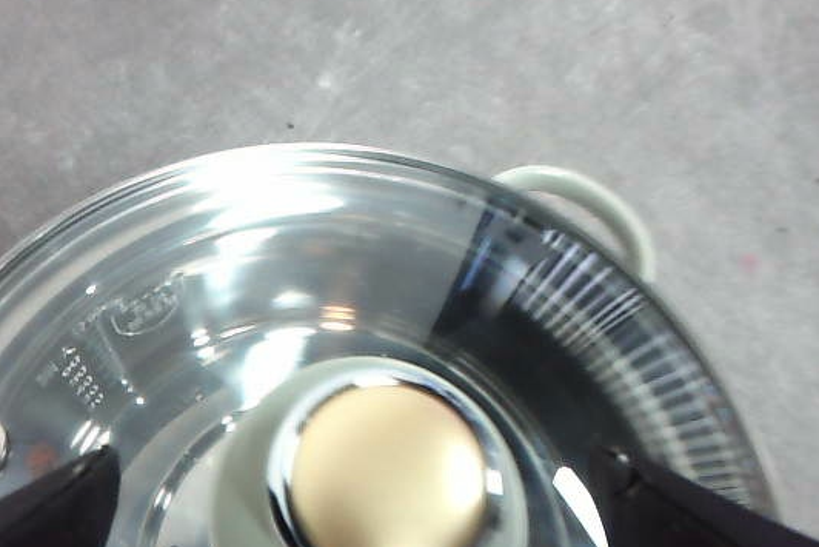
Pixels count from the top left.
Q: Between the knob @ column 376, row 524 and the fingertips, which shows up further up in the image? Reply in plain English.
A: In the image, the fingertips appear further up.
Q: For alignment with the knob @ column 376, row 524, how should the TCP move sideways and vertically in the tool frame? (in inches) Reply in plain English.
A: Shift 0.2 in right and 0.4 in down.
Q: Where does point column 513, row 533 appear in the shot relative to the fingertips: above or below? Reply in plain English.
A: Point column 513, row 533 appears below the fingertips in the shot.
